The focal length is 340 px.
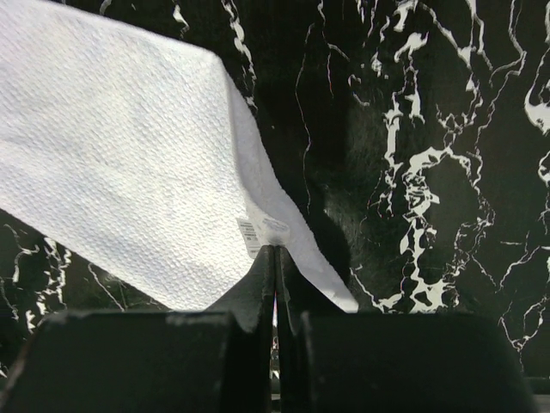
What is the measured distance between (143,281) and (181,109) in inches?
5.67

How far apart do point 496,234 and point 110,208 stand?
30.1cm

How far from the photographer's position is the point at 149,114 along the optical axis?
237mm

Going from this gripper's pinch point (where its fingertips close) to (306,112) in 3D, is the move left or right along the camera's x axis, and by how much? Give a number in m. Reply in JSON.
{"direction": "right", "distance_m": 0.021}

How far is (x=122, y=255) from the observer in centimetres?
27.3

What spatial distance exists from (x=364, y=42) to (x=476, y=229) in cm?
16.1

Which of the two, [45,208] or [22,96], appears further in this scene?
[45,208]

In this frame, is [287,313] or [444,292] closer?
[287,313]

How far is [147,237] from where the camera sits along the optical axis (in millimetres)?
270

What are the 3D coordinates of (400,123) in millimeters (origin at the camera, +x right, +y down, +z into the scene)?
(85, -60, 234)

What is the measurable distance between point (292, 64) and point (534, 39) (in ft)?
0.500

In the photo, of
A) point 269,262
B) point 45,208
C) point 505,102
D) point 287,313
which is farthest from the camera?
point 45,208

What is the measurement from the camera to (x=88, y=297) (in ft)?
1.014

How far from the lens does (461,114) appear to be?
8.98 inches

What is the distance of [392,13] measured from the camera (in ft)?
0.691

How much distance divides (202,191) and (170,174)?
0.027 metres

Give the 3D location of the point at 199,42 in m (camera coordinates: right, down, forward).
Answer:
(-0.053, -0.113, 0.225)

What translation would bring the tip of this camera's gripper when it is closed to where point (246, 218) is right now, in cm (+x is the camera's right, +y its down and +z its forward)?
(-2.2, -1.3, 10.4)

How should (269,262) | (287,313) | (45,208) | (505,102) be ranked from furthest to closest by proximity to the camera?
1. (45,208)
2. (505,102)
3. (269,262)
4. (287,313)

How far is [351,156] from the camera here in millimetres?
244

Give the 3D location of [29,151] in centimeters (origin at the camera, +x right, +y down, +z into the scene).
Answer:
(-18.9, -4.4, 25.3)

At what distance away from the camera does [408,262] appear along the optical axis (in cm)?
27.1

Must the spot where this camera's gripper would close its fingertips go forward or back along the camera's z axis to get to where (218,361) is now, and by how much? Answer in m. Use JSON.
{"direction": "back", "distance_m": 0.115}

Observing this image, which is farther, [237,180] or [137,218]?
[137,218]

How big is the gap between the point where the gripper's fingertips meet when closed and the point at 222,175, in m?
0.114

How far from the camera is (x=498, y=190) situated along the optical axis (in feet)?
0.802

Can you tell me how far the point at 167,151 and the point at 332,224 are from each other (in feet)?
0.445
